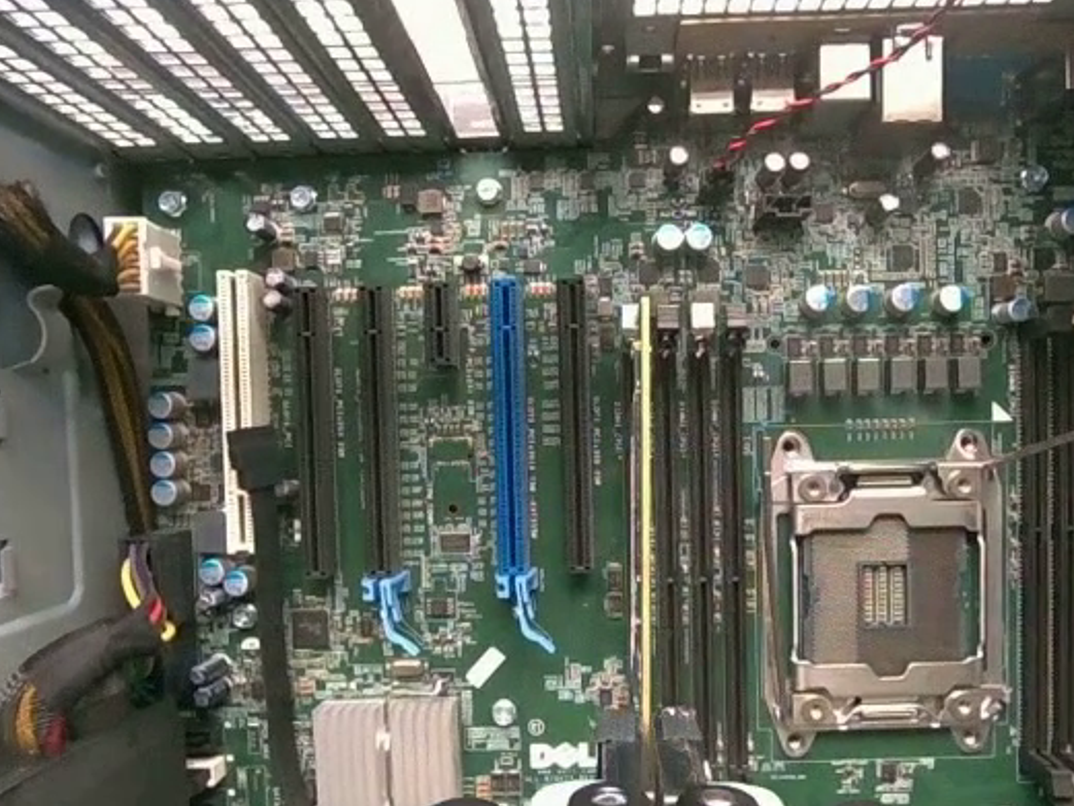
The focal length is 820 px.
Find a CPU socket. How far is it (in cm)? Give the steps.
Location: (885, 586)
Opposite edges: (879, 462), (885, 728)
Span in the image = √((885 - 879)² + (728 - 462)²) = 266 px
Actual span ≈ 8.4 cm
Depth = focal length × actual span / span in the image = 820 × 8.4 / 266 = 25.9 cm
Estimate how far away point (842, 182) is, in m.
0.254
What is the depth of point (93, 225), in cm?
24.2
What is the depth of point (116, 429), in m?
0.248
